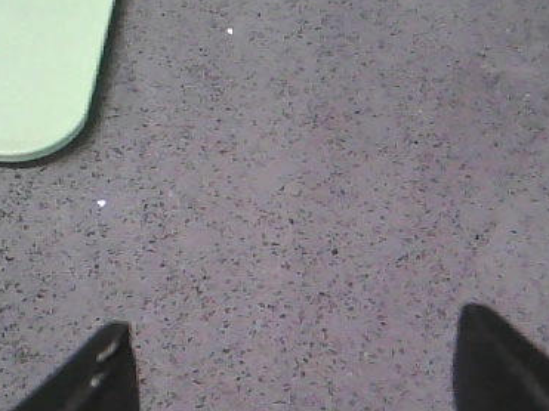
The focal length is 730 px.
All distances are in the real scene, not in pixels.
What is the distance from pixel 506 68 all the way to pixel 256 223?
193 mm

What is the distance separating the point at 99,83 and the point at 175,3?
0.265ft

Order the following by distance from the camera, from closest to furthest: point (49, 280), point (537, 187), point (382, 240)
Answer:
point (49, 280)
point (382, 240)
point (537, 187)

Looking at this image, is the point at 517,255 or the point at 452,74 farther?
the point at 452,74

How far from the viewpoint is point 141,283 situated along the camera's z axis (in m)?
0.339

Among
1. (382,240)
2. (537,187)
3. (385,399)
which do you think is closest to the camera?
(385,399)

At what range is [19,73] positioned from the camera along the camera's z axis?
16.00 inches

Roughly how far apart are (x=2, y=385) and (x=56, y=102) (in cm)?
15.6

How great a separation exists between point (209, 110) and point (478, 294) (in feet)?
0.569

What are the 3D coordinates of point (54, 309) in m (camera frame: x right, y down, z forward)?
(-0.098, 0.046, 0.329)

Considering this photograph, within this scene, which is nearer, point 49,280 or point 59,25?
point 49,280

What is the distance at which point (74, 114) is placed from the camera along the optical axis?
389 mm

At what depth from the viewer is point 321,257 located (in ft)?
1.157

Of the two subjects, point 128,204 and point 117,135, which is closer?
point 128,204

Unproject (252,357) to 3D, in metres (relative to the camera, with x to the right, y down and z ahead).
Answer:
(-0.010, 0.066, 0.321)

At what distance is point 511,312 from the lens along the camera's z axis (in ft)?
1.123

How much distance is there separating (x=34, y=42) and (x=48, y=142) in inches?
3.48

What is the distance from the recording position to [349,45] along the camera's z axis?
442 mm

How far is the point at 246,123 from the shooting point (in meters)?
0.400

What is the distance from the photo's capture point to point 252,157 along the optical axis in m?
0.385

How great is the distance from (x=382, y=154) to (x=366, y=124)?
2.2cm

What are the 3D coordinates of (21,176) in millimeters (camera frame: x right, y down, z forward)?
(-127, -15, 369)

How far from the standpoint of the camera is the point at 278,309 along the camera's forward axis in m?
0.335
